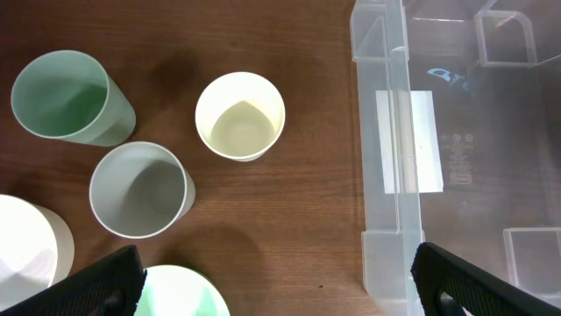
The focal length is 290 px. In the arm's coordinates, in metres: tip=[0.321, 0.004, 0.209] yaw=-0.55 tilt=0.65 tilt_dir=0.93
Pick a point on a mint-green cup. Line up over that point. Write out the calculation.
Mint-green cup: pixel (71, 105)
Where the gripper would land: (265, 228)
Gap right in the picture ≈ -0.203 m
Gap up in the picture ≈ 0.122 m
Picture right, in the arm's axes = (cos(yaw), sin(yaw)) = (cos(-0.55), sin(-0.55)) = (0.853, -0.523)
Picture up, in the arm's axes = (-sin(yaw), cos(yaw)) = (0.523, 0.853)
Move = gap right · picture right + gap up · picture up = -0.203 · (0.853, -0.523) + 0.122 · (0.523, 0.853) = (-0.109, 0.210) m
New position = tip + move = (0.321, 0.004) + (-0.109, 0.210) = (0.212, 0.214) m
Distance to move = √((-0.109)² + 0.210²) = 0.237 m
Lined up before the move (within 0.02 m)? 0.237 ≥ 0.02, so no
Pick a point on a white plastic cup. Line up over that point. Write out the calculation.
White plastic cup: pixel (141, 185)
Where the gripper would land: (265, 228)
Gap right in the picture ≈ -0.132 m
Gap up in the picture ≈ 0.042 m
Picture right, in the arm's axes = (cos(yaw), sin(yaw)) = (cos(-0.55), sin(-0.55)) = (0.853, -0.523)
Picture up, in the arm's axes = (-sin(yaw), cos(yaw)) = (0.523, 0.853)
Move = gap right · picture right + gap up · picture up = -0.132 · (0.853, -0.523) + 0.042 · (0.523, 0.853) = (-0.091, 0.105) m
New position = tip + move = (0.321, 0.004) + (-0.091, 0.105) = (0.230, 0.109) m
Distance to move = √((-0.091)² + 0.105²) = 0.139 m
Lined up before the move (within 0.02 m)? 0.139 ≥ 0.02, so no
